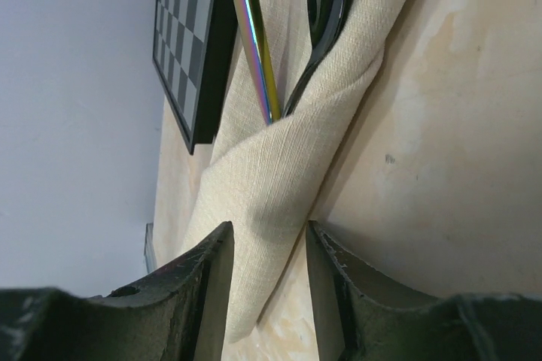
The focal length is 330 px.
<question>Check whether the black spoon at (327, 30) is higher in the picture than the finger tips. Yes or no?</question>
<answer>yes</answer>
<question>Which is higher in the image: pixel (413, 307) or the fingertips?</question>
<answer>the fingertips</answer>
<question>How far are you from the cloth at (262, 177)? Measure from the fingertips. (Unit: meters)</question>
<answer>roughly 0.025 m</answer>
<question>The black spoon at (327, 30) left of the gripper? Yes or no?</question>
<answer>no</answer>
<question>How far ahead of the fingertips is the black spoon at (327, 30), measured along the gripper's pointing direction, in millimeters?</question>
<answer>roughly 37 mm</answer>
